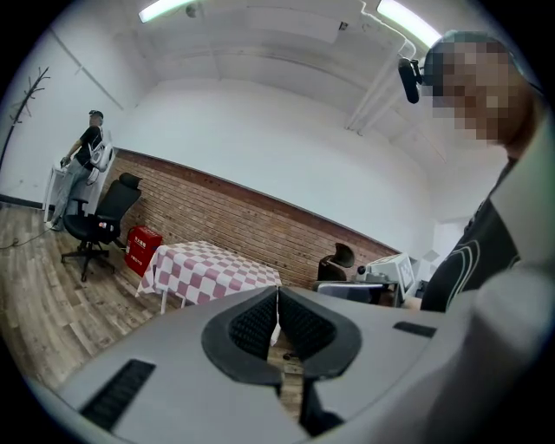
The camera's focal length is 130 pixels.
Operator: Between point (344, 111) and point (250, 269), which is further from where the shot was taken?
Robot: point (344, 111)
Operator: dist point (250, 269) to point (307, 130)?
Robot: about 1.70 m
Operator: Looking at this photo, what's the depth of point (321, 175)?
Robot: about 1.40 m
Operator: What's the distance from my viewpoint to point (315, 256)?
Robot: about 1.46 m
